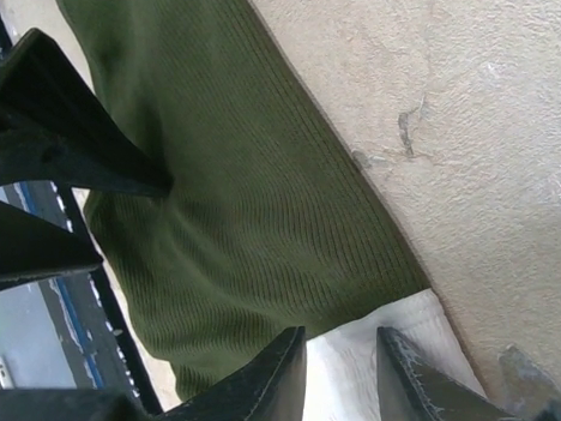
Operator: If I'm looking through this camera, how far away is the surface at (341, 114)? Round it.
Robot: 0.15 m
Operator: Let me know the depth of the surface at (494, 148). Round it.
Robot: 0.12 m
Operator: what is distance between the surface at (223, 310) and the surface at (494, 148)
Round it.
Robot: 0.13 m
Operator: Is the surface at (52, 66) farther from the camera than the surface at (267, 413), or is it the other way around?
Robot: The surface at (52, 66)
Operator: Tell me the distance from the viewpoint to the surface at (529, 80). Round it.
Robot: 0.11 m
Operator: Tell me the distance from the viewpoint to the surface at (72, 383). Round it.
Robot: 0.44 m
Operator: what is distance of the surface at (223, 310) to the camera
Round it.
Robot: 0.21 m
